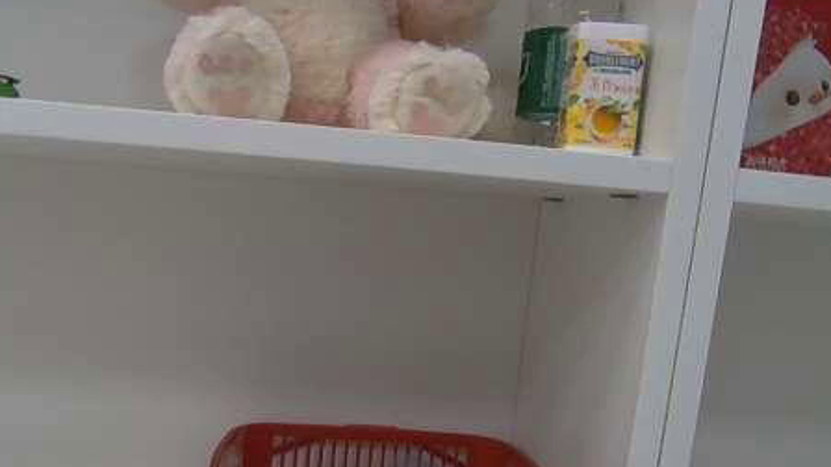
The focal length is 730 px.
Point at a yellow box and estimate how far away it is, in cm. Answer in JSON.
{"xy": [605, 84], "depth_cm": 43.1}
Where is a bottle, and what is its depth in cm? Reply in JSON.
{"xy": [551, 19], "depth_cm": 47.2}
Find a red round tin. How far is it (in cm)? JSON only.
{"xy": [830, 39], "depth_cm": 55.2}
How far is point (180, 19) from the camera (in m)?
0.588
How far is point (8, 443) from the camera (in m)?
0.638
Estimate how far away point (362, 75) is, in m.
0.456
